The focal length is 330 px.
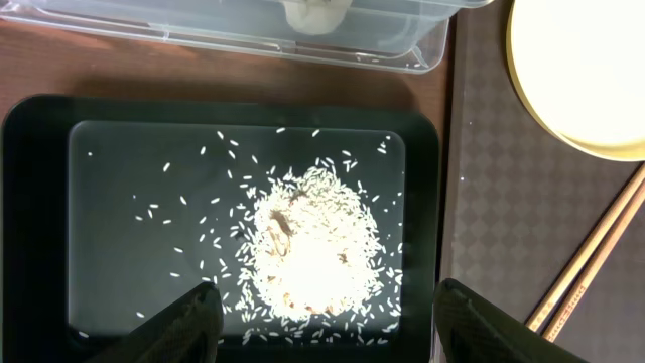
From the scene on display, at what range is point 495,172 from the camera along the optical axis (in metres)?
0.255

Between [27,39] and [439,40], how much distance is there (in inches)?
11.78

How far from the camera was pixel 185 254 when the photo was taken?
240mm

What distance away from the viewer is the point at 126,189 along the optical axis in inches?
9.29

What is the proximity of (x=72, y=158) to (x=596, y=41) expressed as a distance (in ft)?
1.336

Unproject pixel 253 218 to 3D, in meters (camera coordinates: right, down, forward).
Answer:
(-0.053, 0.027, 0.242)

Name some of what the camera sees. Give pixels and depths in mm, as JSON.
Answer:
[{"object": "rice", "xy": [303, 253], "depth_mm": 245}, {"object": "black tray", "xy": [40, 203], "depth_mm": 214}]

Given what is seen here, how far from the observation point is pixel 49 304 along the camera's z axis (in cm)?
22.4

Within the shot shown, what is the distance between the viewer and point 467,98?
0.252 meters

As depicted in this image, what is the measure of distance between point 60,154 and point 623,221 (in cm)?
43.0

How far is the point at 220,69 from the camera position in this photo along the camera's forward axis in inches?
9.45

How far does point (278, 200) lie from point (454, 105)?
152mm

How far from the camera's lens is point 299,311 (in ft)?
0.811

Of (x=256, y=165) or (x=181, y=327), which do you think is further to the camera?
(x=256, y=165)

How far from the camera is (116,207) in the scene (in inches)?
9.29

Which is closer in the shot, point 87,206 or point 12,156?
point 12,156

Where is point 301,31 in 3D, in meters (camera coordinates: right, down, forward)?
(-0.016, -0.103, 0.223)

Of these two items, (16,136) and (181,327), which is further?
(16,136)
